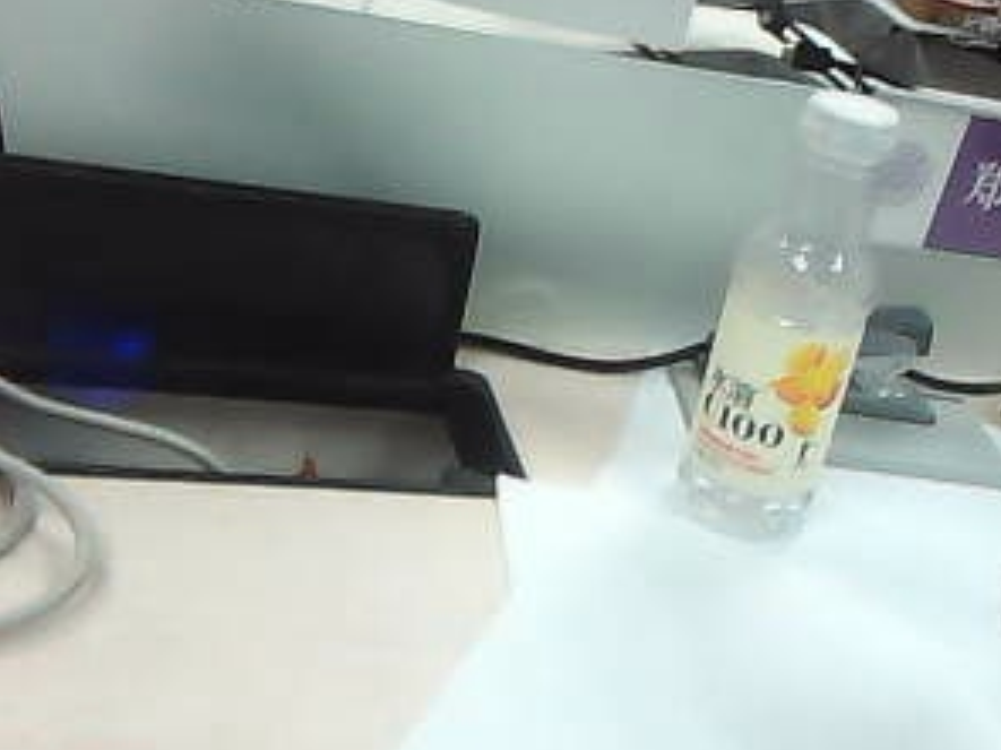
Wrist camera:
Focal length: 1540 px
**How broad is the bottle located at x=805, y=276?**
To grasp the bottle located at x=805, y=276, the gripper must open about 6.1 centimetres.

**Let me know the length of the bottle located at x=805, y=276.**
In the real world, the longest dimension of the bottle located at x=805, y=276 is about 20.4 centimetres.

